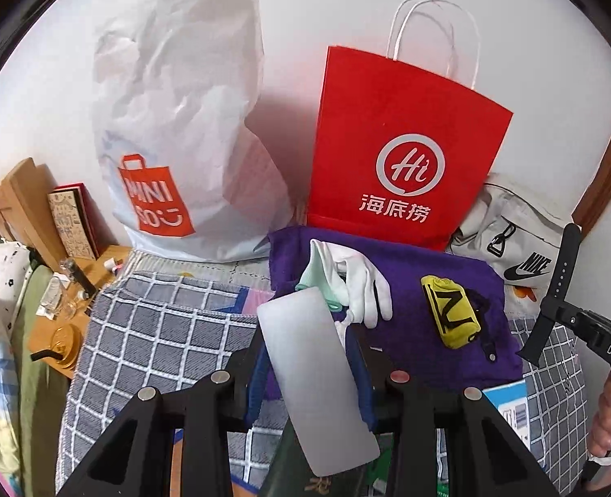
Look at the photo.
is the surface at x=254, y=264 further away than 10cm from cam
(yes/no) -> Yes
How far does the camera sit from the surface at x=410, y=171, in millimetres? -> 269
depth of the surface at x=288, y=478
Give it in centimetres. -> 12.8
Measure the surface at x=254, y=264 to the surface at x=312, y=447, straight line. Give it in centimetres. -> 27.9
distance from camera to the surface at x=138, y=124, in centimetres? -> 15.7
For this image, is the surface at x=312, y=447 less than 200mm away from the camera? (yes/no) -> Yes
